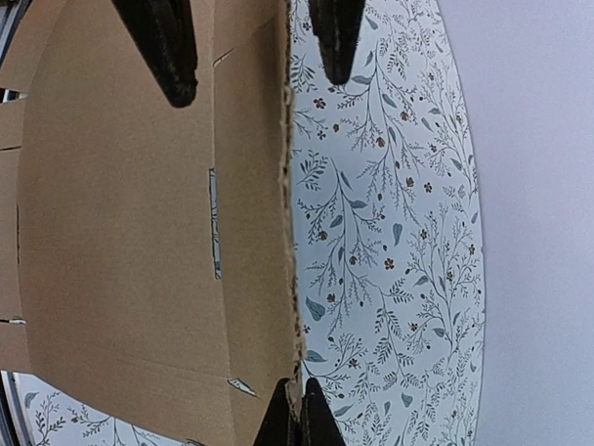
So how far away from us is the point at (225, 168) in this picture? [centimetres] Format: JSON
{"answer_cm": 15.0}
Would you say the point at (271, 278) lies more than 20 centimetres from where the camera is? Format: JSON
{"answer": false}
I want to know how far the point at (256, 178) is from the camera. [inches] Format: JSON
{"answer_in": 5.4}
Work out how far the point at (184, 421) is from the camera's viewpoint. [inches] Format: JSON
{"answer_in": 6.8}
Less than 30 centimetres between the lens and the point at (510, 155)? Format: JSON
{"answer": false}
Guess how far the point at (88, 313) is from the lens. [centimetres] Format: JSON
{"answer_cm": 20.3}
